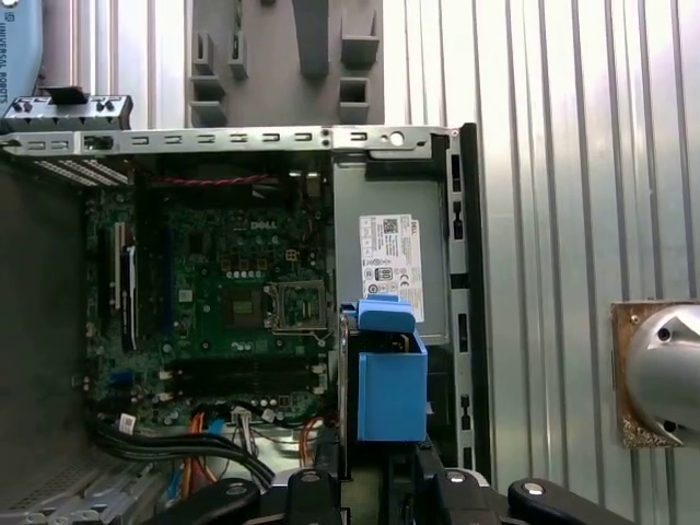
extra camera distance point (188, 26) compared to point (303, 471): 351mm
far object point (458, 170) vs point (528, 113): point (528, 113)
distance camera to point (11, 220): 333mm
depth of point (249, 177): 306mm
